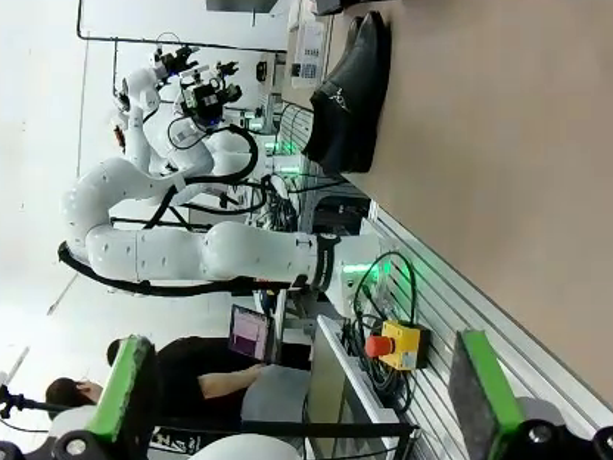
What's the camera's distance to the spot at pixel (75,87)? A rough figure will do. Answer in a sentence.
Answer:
I'd say 14 feet.
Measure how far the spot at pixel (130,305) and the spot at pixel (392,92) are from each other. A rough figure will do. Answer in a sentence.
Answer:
That's roughly 14 feet.
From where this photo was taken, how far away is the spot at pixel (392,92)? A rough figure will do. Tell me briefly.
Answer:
3 feet.
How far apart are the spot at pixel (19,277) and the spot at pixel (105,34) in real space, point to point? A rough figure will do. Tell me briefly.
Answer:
Straight line: 8 feet.
